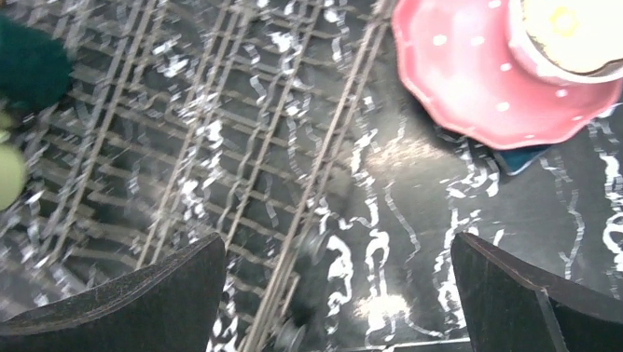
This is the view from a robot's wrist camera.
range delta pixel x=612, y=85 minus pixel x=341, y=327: -3.2 inches
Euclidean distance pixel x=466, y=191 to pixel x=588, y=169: 4.3 inches
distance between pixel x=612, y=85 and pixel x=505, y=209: 5.2 inches
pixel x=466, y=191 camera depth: 14.5 inches
